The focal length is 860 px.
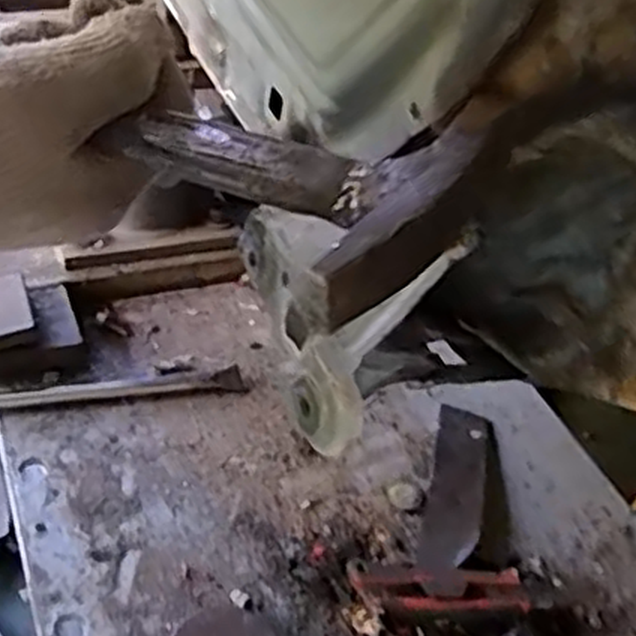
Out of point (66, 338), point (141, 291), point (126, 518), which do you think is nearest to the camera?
point (126, 518)

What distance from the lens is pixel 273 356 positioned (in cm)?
81.8

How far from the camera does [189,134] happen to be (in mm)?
277

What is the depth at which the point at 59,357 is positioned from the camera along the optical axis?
2.482 ft

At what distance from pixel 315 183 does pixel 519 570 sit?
53.0 centimetres

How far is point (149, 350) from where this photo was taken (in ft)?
2.646

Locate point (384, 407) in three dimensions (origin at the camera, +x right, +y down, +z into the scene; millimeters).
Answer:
(59, 83, 809)

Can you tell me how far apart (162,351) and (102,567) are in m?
0.236

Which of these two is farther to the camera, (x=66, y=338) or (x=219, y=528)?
(x=66, y=338)

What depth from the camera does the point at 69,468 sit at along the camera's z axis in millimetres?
693

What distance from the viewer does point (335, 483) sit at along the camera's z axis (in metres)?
0.729

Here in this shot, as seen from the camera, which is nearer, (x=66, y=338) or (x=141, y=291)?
(x=66, y=338)

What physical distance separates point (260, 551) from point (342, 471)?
0.110 metres

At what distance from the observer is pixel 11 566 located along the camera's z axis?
115.8cm

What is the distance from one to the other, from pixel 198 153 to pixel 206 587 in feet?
1.461

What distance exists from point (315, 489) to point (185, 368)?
0.171 metres

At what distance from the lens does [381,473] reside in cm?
74.6

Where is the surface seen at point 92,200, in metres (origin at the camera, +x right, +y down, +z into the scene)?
(-0.082, -0.042, 0.301)

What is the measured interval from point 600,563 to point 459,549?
121mm

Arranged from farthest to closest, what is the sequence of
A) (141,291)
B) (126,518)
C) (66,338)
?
(141,291)
(66,338)
(126,518)

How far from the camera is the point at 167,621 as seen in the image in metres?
0.609

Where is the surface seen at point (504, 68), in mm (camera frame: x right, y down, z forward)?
(55, -76, 271)
